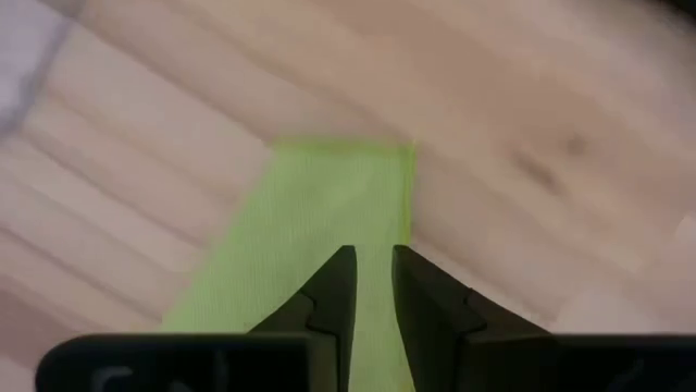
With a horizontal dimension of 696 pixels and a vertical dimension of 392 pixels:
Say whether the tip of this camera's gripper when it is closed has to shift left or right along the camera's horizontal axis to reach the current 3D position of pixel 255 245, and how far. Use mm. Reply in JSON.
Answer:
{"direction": "left", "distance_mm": 50}

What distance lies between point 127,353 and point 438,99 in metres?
0.144

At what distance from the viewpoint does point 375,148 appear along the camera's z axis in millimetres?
153

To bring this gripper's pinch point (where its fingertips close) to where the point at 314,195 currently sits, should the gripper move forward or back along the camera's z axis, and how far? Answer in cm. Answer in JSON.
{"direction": "forward", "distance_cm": 4.5}

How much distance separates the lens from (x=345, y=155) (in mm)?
153

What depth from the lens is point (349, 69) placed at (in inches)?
5.99

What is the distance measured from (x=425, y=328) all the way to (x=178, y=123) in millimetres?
133

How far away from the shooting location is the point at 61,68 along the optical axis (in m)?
0.153

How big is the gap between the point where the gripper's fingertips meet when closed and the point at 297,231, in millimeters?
55

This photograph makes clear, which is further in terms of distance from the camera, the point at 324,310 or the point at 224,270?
the point at 224,270

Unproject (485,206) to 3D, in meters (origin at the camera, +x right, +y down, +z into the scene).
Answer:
(0.061, 0.004, 0.154)

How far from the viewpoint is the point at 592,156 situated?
153 millimetres

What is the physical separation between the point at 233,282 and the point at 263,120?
72 mm

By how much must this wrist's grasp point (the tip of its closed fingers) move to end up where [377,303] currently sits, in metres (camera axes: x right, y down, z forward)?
(0.003, 0.027, 0.045)

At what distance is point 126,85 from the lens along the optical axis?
0.153 meters

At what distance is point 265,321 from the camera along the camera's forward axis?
64mm

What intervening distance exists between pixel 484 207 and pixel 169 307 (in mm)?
145

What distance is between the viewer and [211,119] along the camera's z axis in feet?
0.504

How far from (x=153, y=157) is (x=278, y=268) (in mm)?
73

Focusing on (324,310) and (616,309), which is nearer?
(324,310)

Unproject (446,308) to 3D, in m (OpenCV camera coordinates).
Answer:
(0.019, 0.021, 0.068)

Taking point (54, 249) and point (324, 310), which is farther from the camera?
point (54, 249)

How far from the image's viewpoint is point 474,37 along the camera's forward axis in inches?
5.95

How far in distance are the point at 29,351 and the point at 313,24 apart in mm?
191

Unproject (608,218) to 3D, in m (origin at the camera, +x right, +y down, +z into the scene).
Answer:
(0.115, 0.009, 0.154)
